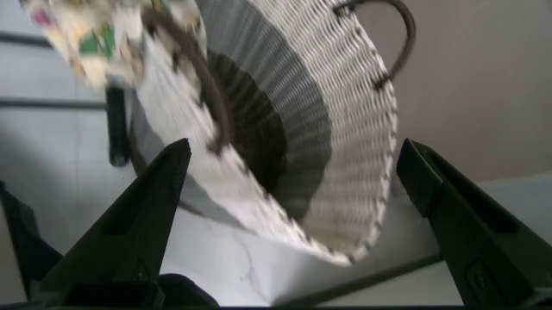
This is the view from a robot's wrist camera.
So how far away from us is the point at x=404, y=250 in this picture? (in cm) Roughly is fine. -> 102 centimeters.
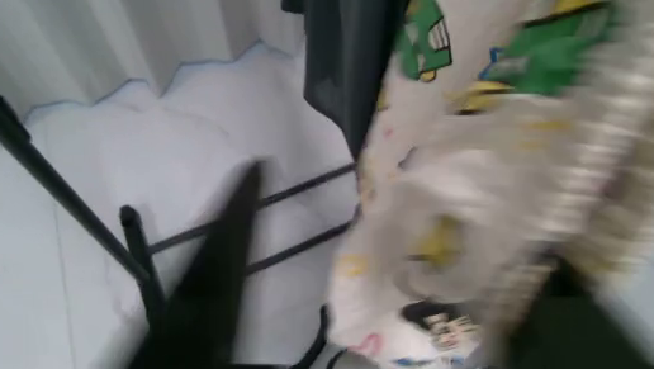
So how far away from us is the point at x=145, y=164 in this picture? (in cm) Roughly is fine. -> 103 centimeters.
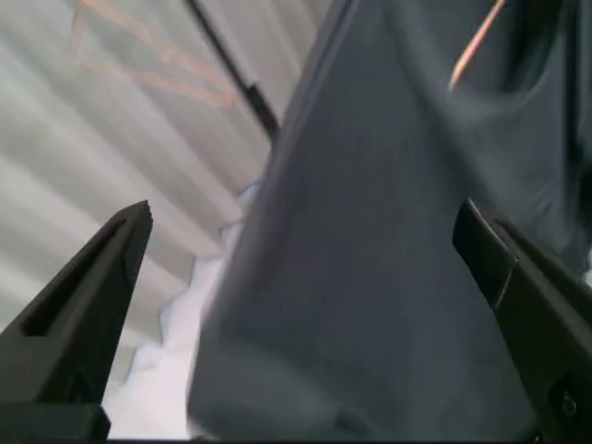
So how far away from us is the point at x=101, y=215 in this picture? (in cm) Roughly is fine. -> 118 centimeters.
